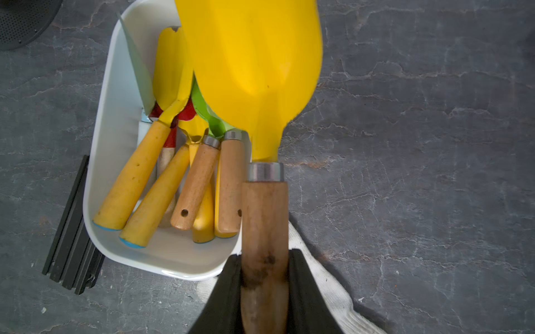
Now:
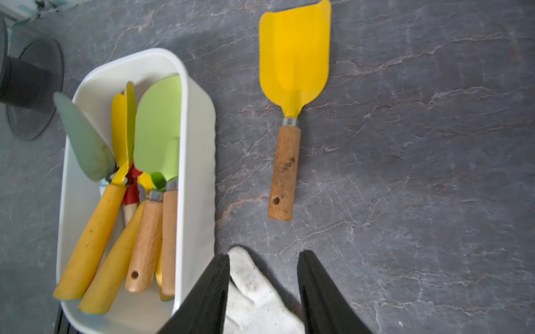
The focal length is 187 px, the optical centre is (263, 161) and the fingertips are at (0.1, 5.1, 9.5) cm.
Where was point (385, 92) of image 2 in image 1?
[420, 98]
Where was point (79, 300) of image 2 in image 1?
[120, 231]
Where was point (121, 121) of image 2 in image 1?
[168, 60]
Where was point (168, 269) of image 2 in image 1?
[229, 210]
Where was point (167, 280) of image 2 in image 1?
[226, 219]
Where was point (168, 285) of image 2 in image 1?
[228, 225]
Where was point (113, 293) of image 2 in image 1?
[154, 228]
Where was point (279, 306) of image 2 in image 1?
[307, 255]
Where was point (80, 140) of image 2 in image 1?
[138, 65]
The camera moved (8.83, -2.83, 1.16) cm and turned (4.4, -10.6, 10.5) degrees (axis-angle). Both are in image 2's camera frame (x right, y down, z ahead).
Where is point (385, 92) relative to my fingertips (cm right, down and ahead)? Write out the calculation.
In image 1: (420, 98)
Lens distortion: small
Corrected for the turn = (420, 98) rotated by (-4.4, 10.6, -10.5) degrees = (467, 68)
Shift in x = 467 − 385 = 82 px
Pixels from centre = 467 − 263 = 204 px
Depth = (focal length × move right − pixels from centre × move ahead) ÷ shift = (187 × 8.83 − 204 × 1.16) ÷ 82 = (1651.21 − 236.64) ÷ 82 = 1414.57 ÷ 82 = 17.3 cm
Right of the camera ≈ 11.4 cm
Down from the camera ≈ -5.9 cm
From the fingertips = (right, down, depth) − fingertips = (11.4, -5.9, 17.3) − (0.1, 5.1, 9.5) = (11.3, -11.0, 7.8) cm
Would closing now pinch that exact spot? no
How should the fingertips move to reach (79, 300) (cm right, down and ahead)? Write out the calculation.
In image 1: (120, 231)
Lens distortion: small
Corrected for the turn = (120, 231) rotated by (-4.4, 10.6, -10.5) degrees = (179, 260)
Shift in x = 179 − 79 = 100 px
Pixels from centre = 179 − 263 = -84 px
Depth = (focal length × move right − pixels from centre × move ahead) ÷ shift = (187 × 8.83 − (-84) × 1.16) ÷ 100 = (1651.21 − (-97.44)) ÷ 100 = 1748.65 ÷ 100 = 17.5 cm
Right of the camera ≈ -17.2 cm
Down from the camera ≈ 12.2 cm
From the fingertips = (right, down, depth) − fingertips = (-17.2, 12.2, 17.5) − (0.1, 5.1, 9.5) = (-17.3, 7.1, 8.0) cm
Would closing now pinch that exact spot? no
